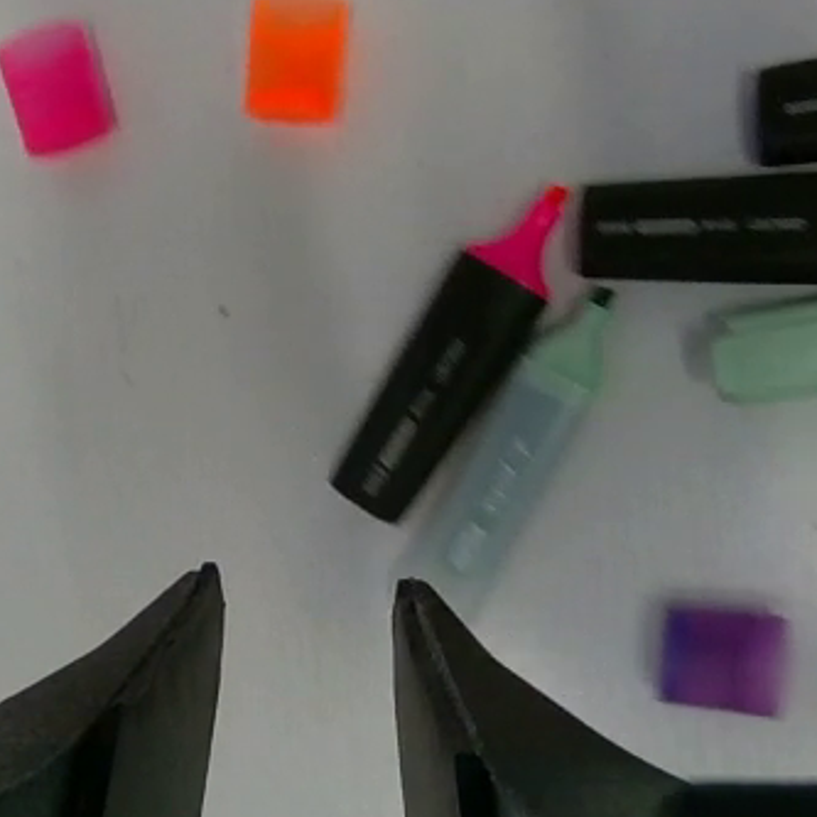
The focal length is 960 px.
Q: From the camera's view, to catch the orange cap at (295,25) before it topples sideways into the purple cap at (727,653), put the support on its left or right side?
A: right
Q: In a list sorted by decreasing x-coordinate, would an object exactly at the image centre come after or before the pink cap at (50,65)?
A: before
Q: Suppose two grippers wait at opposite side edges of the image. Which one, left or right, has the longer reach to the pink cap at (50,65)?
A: right
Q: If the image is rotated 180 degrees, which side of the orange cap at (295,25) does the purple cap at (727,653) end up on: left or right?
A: left
